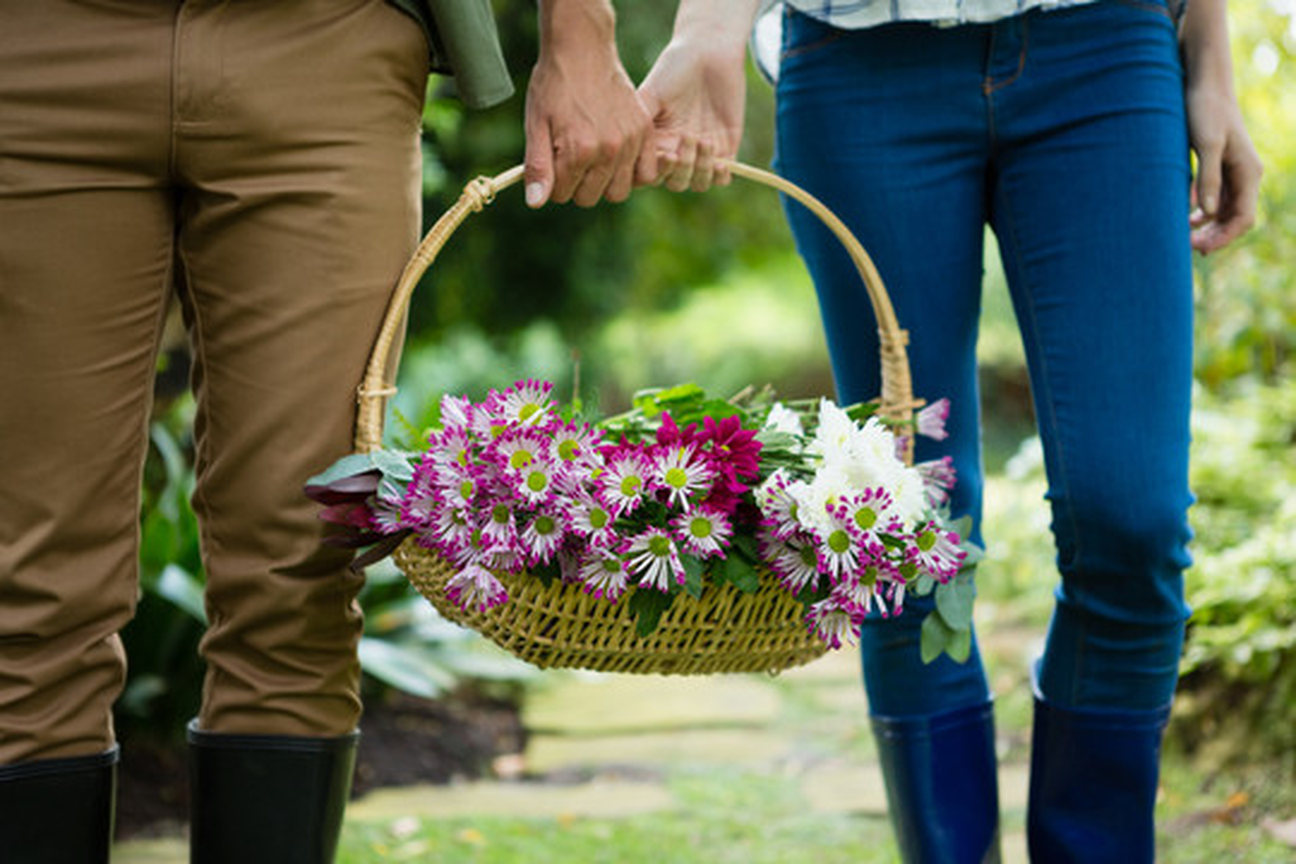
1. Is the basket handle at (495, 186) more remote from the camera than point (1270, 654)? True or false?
false
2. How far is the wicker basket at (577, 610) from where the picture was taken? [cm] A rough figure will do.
about 171 cm
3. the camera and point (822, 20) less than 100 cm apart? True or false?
false
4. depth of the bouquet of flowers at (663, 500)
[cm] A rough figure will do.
about 169 cm
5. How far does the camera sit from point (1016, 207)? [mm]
about 1865 mm
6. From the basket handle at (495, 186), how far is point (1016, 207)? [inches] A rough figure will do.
about 18 in
